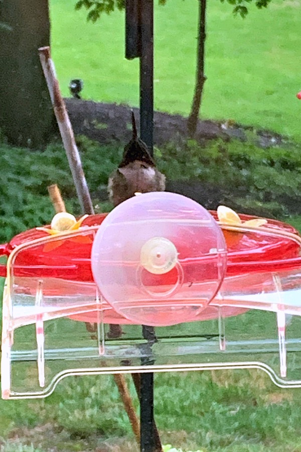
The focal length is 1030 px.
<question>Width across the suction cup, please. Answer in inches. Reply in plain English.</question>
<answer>The physical width of the suction cup comes out to 2.1 inches.</answer>
